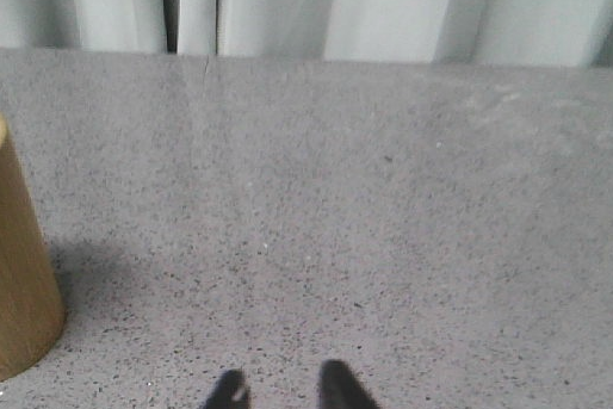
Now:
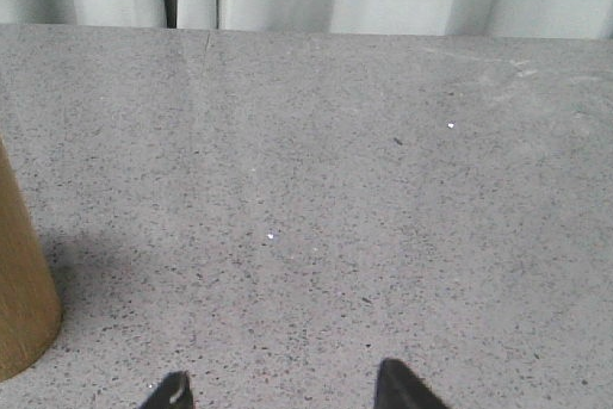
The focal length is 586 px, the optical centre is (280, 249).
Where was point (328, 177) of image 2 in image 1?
[321, 190]
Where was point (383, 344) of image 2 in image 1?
[373, 346]
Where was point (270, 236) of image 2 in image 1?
[265, 245]
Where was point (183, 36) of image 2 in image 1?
[183, 61]
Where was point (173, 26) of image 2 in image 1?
[174, 51]
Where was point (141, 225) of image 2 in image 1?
[141, 235]
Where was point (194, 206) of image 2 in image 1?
[193, 217]
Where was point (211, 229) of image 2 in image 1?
[209, 238]
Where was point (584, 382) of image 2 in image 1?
[566, 382]
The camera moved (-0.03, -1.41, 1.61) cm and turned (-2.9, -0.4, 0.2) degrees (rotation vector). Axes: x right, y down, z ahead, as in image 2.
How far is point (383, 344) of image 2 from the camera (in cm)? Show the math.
Match in image 1: (373, 346)
Lens distortion: small
Without the rotation = (373, 346) rotated by (2.9, 0.4, -0.2) degrees = (377, 316)
Parallax in y = 316 - 344 = -28 px
Pixels from centre = 316 - 249 = 67 px
Depth = (focal length * move down - pixels from centre * move ahead) / parallax = (586 * (-1.41) - 67 * 1.61) / (-28) = (-826.26 - 107.87) / (-28) = -934.13 / (-28) = 33.4 cm
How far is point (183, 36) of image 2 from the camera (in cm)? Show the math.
Match in image 1: (183, 61)
Lens distortion: small
Without the rotation = (183, 61) rotated by (2.9, 0.4, -0.2) degrees = (185, 28)
Parallax in y = 28 - 36 = -8 px, too small to triangulate
Depth ~ 58.9 cm
